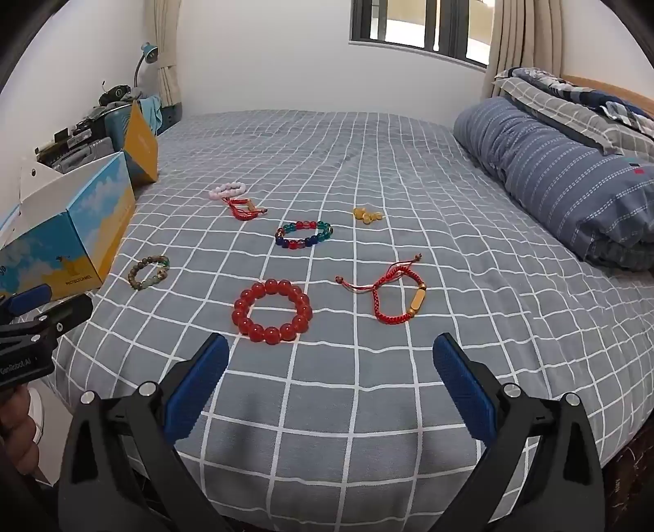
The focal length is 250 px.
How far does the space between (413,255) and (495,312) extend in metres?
0.12

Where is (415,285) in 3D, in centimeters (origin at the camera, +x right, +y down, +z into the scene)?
(8.6, 2.0, 25.8)

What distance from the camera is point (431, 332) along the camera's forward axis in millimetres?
213

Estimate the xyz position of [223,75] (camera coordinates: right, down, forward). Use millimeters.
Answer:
(-596, -1024, 963)

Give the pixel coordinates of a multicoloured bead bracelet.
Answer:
(303,234)

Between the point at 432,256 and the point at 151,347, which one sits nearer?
the point at 151,347

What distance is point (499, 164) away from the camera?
59.9 cm

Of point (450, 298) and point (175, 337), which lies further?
point (450, 298)

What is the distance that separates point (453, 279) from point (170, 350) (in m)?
0.30

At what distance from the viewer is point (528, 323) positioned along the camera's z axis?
213mm

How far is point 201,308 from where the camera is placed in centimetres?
21.5

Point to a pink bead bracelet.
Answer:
(227, 190)

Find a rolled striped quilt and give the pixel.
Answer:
(563, 172)

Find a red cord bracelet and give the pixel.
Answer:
[394, 298]

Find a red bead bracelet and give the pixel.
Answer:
[272,312]

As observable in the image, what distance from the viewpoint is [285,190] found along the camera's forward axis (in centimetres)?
43.7

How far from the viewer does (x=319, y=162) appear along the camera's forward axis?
0.60m

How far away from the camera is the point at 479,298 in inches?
9.69

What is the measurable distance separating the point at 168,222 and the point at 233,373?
288 millimetres

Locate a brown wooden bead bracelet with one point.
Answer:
(149,271)

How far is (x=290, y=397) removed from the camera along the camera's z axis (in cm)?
15.8

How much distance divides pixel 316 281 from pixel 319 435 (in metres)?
0.15

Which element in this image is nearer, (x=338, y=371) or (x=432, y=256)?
(x=338, y=371)
